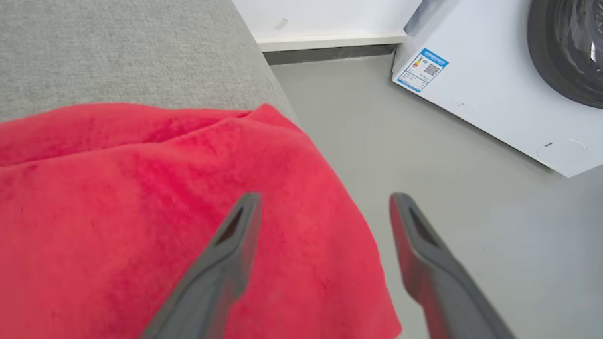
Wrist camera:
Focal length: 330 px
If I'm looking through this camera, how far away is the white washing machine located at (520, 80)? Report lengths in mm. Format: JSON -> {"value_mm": 744}
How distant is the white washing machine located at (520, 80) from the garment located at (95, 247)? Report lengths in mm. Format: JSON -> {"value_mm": 894}
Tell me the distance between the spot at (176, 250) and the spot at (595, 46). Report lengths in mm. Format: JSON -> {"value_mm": 768}
